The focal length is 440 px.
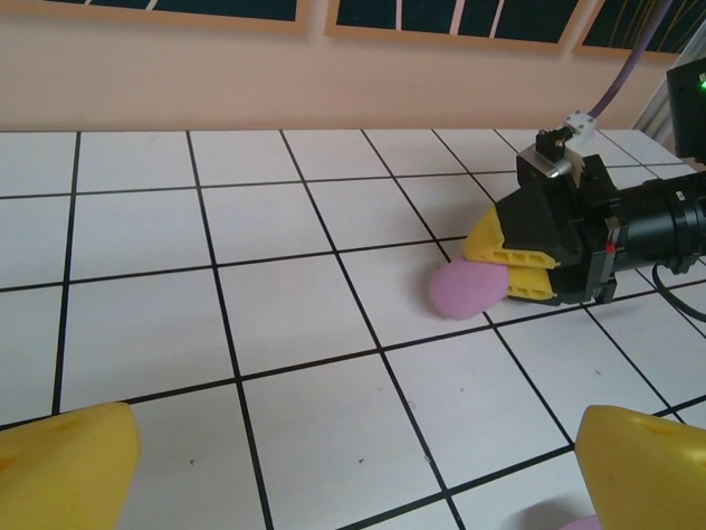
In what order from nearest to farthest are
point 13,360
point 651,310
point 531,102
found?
point 13,360
point 651,310
point 531,102

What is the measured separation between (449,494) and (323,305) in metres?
0.151

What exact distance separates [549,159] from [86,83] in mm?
412

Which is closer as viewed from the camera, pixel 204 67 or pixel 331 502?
pixel 331 502

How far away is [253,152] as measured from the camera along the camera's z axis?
0.455m

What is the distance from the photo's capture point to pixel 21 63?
14.78 inches

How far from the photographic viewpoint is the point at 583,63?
605 mm

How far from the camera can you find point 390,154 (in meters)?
0.505

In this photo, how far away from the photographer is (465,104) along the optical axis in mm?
580

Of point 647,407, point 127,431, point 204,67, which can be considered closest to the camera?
point 127,431

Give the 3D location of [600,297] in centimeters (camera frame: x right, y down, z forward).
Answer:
(18.9, 2.5, 33.6)

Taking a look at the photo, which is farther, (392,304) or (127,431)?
(392,304)

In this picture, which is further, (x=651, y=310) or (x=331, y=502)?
(x=651, y=310)

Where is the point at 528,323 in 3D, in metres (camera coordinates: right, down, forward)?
(0.144, 0.048, 0.360)

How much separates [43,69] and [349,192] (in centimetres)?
29.2

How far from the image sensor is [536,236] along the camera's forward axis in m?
0.288

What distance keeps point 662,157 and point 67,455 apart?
2.636 ft

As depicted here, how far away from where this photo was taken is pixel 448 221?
0.438m

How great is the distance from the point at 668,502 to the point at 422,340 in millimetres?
264

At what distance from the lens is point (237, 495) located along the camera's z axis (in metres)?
0.231

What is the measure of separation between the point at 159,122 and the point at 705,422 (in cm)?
54.6

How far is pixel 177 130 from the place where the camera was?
465mm

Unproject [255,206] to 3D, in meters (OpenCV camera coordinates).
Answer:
(-0.088, -0.053, 0.398)
